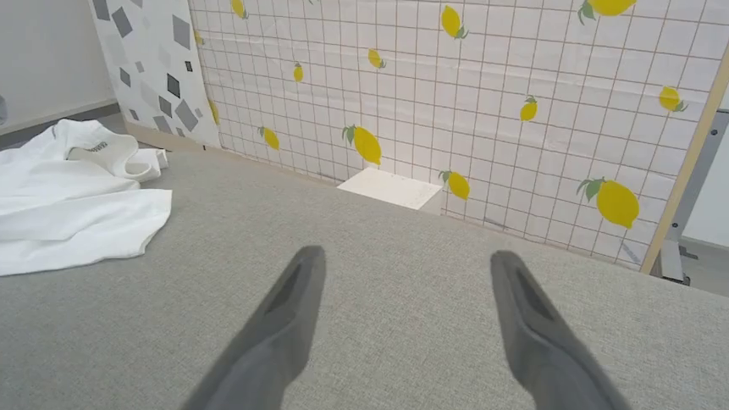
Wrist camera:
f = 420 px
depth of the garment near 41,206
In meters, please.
I'd estimate 0.409 meters.
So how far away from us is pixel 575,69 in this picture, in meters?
0.745 meters or so.
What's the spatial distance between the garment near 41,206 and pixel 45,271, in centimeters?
My estimate is 6.7 centimeters.
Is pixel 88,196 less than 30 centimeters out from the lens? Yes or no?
No
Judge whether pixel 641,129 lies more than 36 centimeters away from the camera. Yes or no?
Yes
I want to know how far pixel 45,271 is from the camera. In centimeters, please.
I'd estimate 38.3 centimeters.
